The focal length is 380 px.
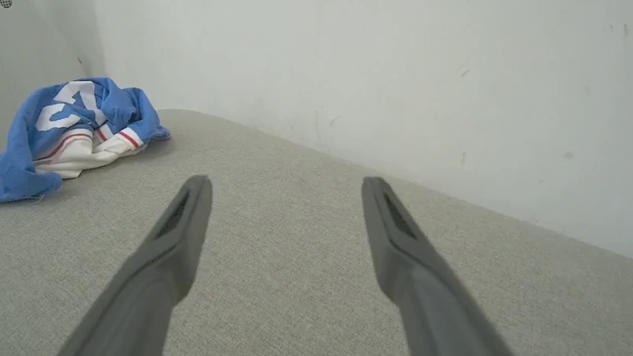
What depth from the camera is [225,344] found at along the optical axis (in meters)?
0.267

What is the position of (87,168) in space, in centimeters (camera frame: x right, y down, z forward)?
(-27.9, -1.1, 44.3)

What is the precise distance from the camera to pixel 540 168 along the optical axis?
0.553 m

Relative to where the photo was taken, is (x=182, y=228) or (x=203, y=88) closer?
(x=182, y=228)

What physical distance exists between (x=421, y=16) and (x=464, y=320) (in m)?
0.556

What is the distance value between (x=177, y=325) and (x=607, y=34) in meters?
0.546

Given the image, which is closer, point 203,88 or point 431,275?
point 431,275

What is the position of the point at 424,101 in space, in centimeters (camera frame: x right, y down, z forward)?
(16.9, -12.1, 59.8)

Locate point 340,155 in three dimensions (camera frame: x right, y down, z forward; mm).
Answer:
(45, -43, 733)

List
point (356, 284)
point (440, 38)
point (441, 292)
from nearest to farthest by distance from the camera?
point (441, 292) < point (356, 284) < point (440, 38)

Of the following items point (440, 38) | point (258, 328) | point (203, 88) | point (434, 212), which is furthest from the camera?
point (203, 88)

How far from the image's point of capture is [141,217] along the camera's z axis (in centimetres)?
37.2

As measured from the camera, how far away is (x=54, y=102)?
1.522ft

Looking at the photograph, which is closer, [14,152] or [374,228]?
[374,228]

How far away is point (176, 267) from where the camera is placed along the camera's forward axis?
8.6 centimetres

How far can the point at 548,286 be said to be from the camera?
1.143 feet

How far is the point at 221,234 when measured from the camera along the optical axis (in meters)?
0.358

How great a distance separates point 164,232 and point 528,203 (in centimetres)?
60.5

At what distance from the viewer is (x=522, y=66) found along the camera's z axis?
0.506m

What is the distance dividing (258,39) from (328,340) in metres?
0.596

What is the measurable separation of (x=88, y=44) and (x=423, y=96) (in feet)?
3.294

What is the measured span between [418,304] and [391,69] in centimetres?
57.3

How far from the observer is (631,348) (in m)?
0.298
